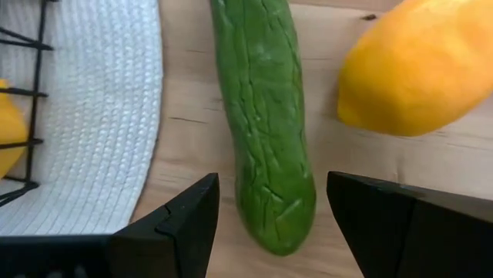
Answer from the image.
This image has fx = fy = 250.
Q: To slide the green cucumber horizontally in the image until it touches the orange-yellow fruit at (420, 66), which way does the green cucumber move, left or right?
A: Right
Q: If your gaze crosses the photo side to side and lands on the orange-yellow fruit at (420, 66) later than the green cucumber, which edge is it heading toward, right or left?
A: Right
